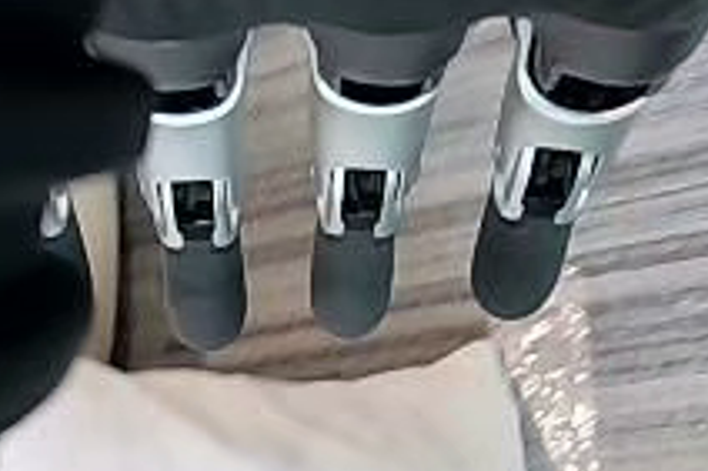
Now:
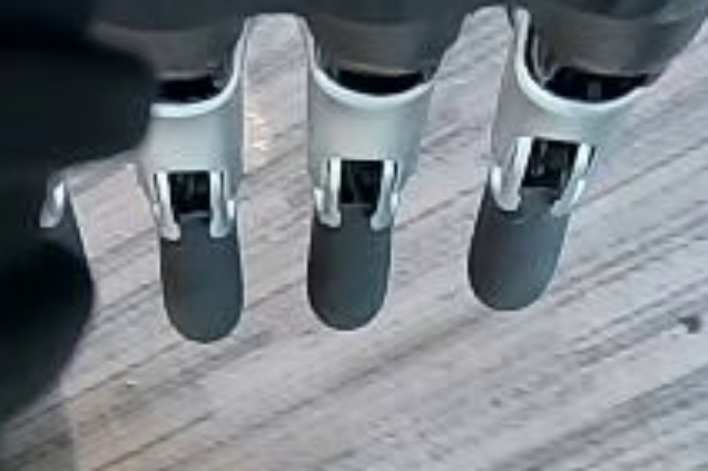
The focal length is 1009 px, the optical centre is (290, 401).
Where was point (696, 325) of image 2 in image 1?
out of view
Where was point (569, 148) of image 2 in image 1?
on the gripper
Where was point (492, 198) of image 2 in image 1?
on the gripper
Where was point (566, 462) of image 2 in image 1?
[690, 172]
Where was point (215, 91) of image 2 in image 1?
on the gripper
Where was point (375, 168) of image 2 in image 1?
on the gripper
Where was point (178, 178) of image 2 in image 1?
on the gripper
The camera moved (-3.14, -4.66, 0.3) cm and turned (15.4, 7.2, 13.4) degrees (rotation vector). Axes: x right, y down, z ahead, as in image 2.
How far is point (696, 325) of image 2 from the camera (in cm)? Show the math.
In image 1: out of view, so can't triangulate
Depth ≈ 58.8 cm
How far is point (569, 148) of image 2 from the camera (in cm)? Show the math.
In image 1: it moves with the camera, so can't triangulate
Depth ≈ 14.6 cm
